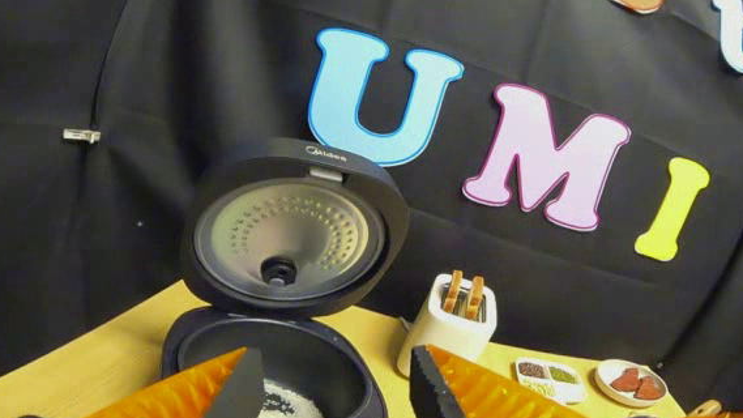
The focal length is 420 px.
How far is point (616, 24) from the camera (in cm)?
83.3
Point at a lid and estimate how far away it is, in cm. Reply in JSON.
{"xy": [297, 218], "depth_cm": 42.1}
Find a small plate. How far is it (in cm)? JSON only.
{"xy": [610, 369], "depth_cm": 72.0}
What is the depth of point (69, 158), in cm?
83.0
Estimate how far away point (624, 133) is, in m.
0.85
